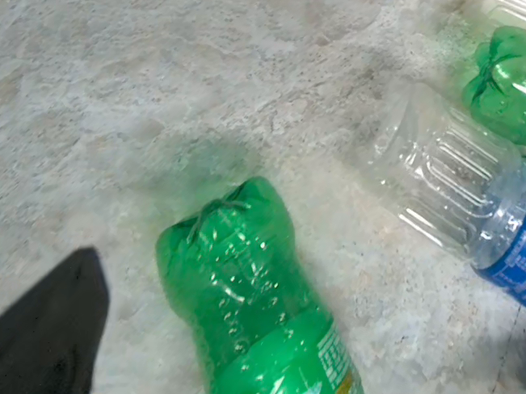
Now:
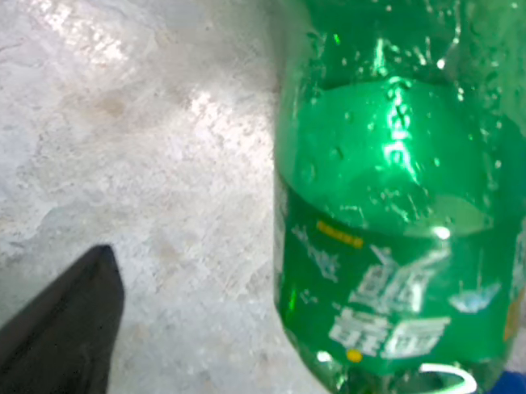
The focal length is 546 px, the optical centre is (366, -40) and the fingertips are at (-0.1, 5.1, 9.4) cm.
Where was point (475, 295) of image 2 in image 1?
out of view
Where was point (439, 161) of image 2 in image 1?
[263, 341]
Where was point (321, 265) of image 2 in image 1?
out of view
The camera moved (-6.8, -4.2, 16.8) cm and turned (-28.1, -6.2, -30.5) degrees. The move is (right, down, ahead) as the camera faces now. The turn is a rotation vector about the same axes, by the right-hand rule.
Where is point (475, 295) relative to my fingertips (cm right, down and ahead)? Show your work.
Match in image 1: out of view, so can't triangulate
Estimated depth ~ 10.6 cm
Right of the camera ~ 2.1 cm
Down from the camera ~ 6.1 cm
From the fingertips = (right, down, depth) - fingertips = (2.1, 6.1, 10.6) - (-0.1, 5.1, 9.4) = (2.2, 1.0, 1.2) cm
Would closing now pinch that exact spot? maybe
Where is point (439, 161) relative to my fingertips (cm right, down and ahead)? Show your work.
Match in image 1: (263, 341)
Lens distortion: small, but non-square pixels can throw off triangulation
Estimated depth ~ 10.0 cm
Right of the camera ~ 1.3 cm
Down from the camera ~ 3.4 cm
From the fingertips = (right, down, depth) - fingertips = (1.3, 3.4, 10.0) - (-0.1, 5.1, 9.4) = (1.4, -1.7, 0.6) cm
Would closing now pinch that exact spot? maybe
